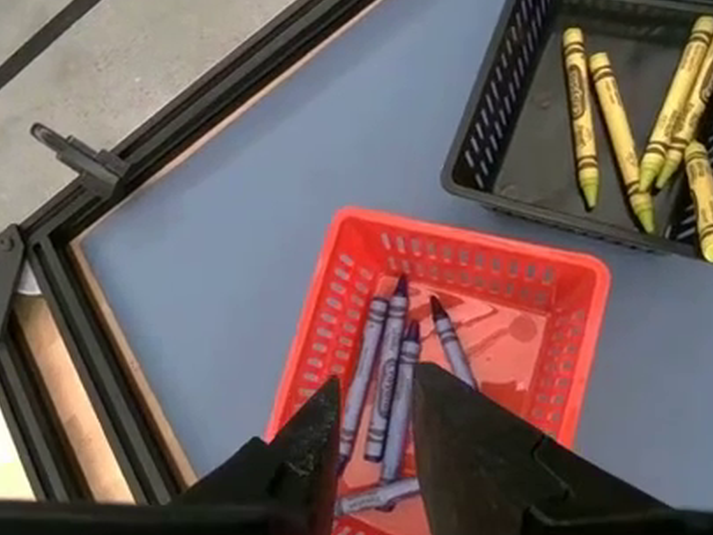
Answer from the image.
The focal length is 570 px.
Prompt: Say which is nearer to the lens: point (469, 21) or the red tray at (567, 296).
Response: the red tray at (567, 296)

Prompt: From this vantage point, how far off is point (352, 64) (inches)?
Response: 13.0 in

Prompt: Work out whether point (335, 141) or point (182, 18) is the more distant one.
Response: point (182, 18)

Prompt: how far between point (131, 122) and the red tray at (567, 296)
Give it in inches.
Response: 46.3 in

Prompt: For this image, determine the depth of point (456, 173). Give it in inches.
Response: 9.9 in

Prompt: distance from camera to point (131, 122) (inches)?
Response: 47.9 in

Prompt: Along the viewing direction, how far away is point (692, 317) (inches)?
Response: 10.4 in

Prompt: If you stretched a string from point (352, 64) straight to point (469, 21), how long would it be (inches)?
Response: 2.6 in

